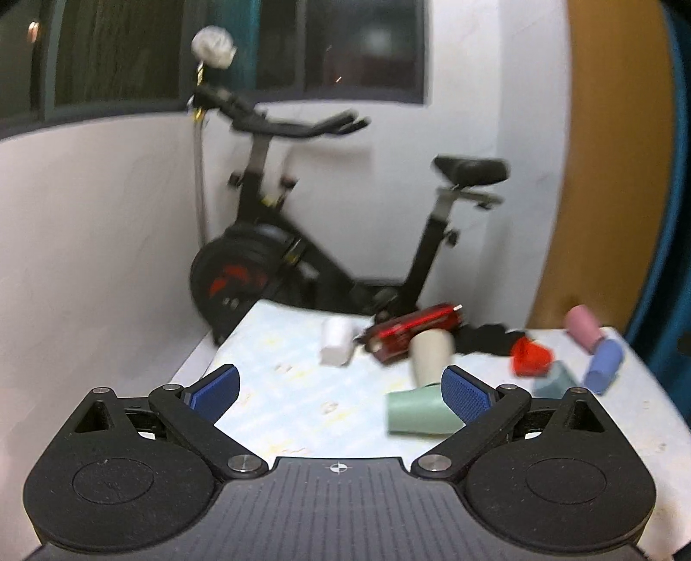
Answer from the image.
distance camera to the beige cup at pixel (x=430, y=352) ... 470 mm
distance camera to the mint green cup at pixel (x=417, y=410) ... 385 mm
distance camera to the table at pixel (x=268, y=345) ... 605 mm
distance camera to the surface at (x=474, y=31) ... 733 mm
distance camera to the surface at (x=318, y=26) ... 855 mm
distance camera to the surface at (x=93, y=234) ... 672 mm
